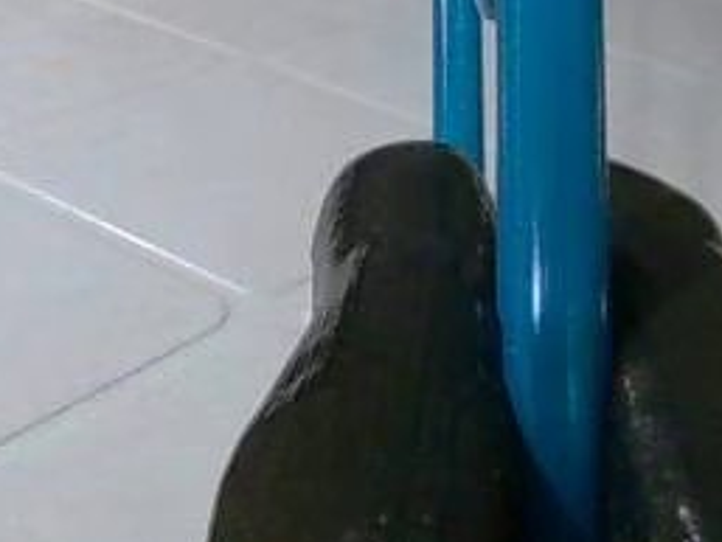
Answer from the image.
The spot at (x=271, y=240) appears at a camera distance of 30.8 cm.
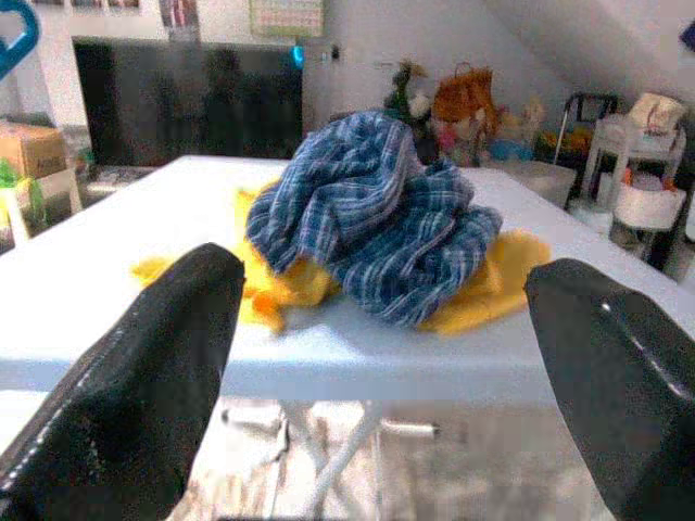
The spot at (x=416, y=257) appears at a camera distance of 32.6 cm.
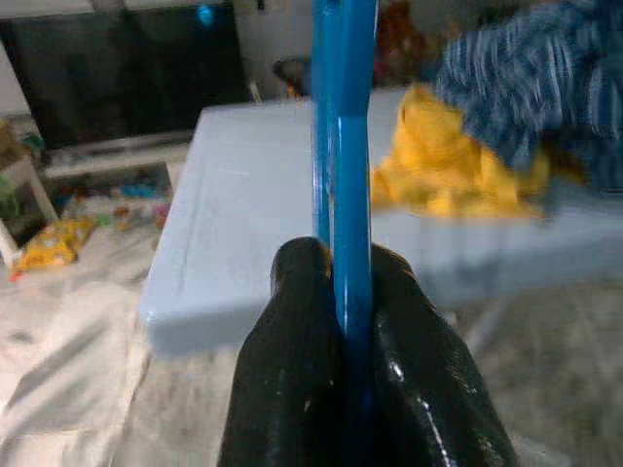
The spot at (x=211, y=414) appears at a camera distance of 101.1 cm.
